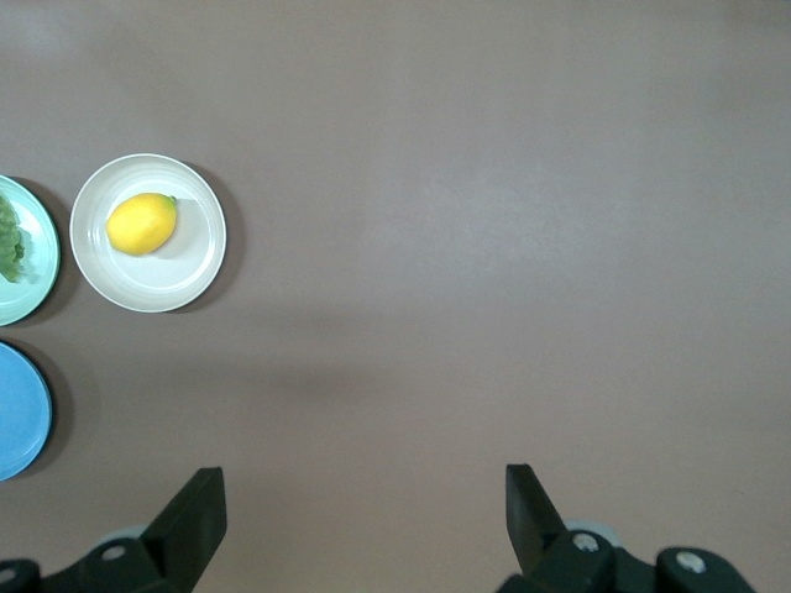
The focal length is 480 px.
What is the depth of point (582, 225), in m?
0.603
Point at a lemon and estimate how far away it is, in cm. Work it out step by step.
Location: (141, 222)
Edge pixels: (105, 224), (174, 224)
Apparent span = 174 - 105 = 69 px
True span ≈ 8.0 cm
Depth = focal length * true span / apparent span = 480 * 8.0 / 69 = 55.7 cm
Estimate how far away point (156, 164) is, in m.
0.596
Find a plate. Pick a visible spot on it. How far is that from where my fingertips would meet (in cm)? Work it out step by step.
Where the fingertips would meet: at (367, 472), depth ≈ 16.4 cm
Plate: at (161, 281), depth ≈ 61.4 cm
Ahead = object depth - fingertip depth = 61.4 - 16.4 = 45.0 cm
Right of the fingertips ≈ -29.5 cm
Down from the fingertips ≈ -8.2 cm
Straight-line distance = sqrt(ahead^2 + right^2 + down^2) = sqrt(45.0^2 + (-29.5)^2 + (-8.2)^2) = 54.4 cm
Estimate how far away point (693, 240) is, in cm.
60.0
